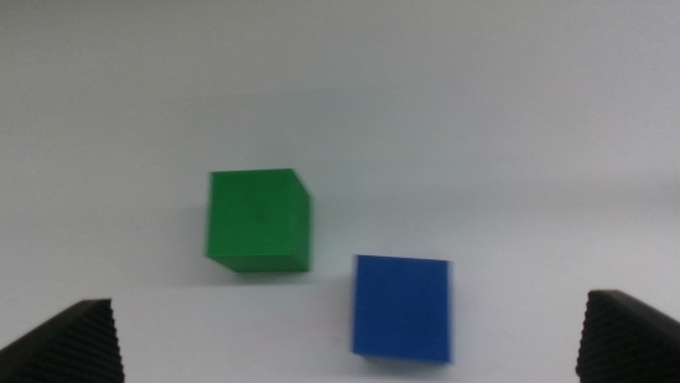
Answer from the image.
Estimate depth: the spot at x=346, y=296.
About 0.345 m from the camera.
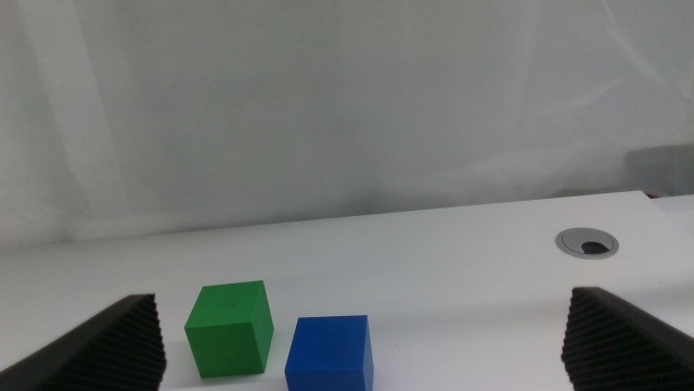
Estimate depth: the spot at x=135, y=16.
About 0.494 m from the camera.
